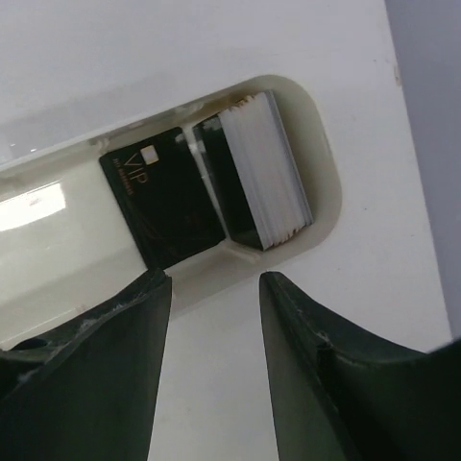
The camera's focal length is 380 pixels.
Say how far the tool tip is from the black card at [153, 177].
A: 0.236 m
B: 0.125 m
B: 0.125 m
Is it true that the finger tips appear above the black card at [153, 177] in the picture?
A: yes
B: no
B: no
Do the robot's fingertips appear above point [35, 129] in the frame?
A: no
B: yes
A: no
